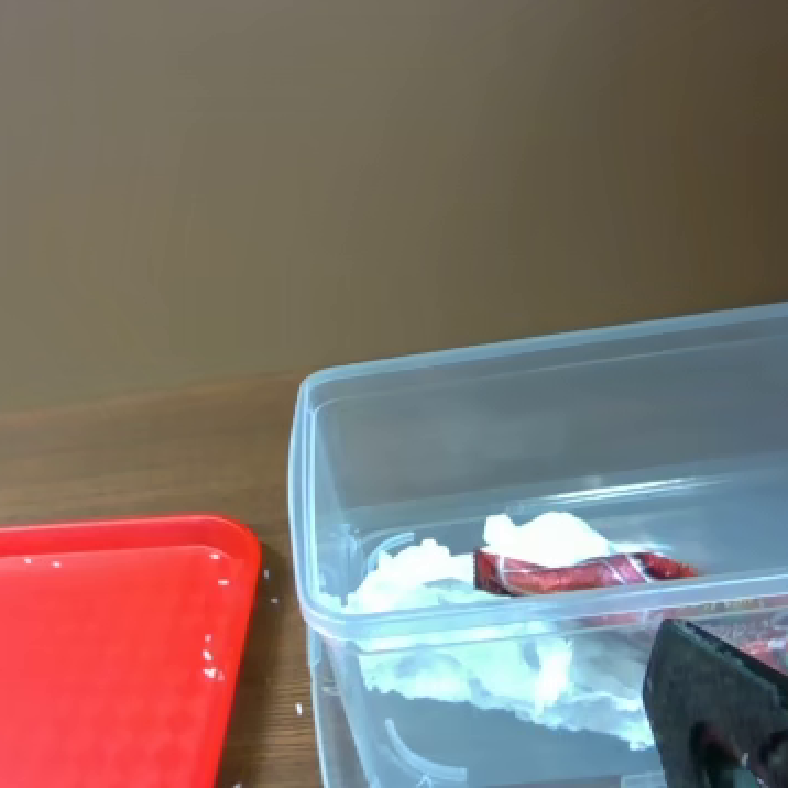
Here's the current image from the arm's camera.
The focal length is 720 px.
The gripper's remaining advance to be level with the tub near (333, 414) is 0.259 metres.
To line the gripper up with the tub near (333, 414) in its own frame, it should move 0.014 metres right and 0.094 metres down.
